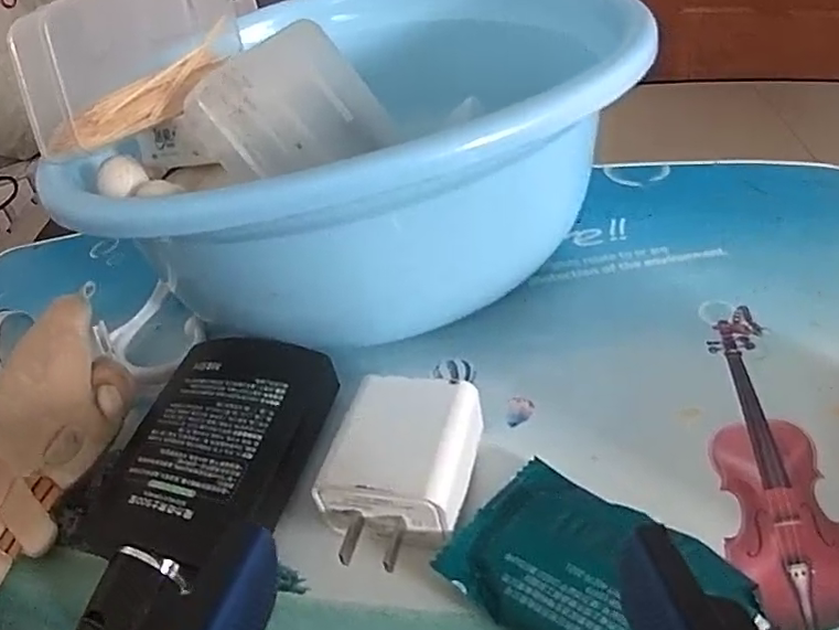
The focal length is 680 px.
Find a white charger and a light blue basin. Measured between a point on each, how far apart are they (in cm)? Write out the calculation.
White charger: pixel (402, 461), depth: about 17.9 cm
Light blue basin: pixel (345, 228), depth: about 18.8 cm
Gap across the image: about 6.6 cm
Depth gap = 18.8 - 17.9 = 0.9 cm
Total distance = sqrt(gap across the image^2 + depth gap^2) = sqrt(6.6^2 + 0.9^2) = 6.7 cm
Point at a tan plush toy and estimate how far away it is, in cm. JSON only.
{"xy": [14, 461], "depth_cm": 18.2}
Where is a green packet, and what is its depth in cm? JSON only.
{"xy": [567, 584], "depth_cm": 16.1}
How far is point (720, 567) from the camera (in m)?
0.161
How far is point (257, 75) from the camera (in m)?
0.205
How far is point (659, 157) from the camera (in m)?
1.344
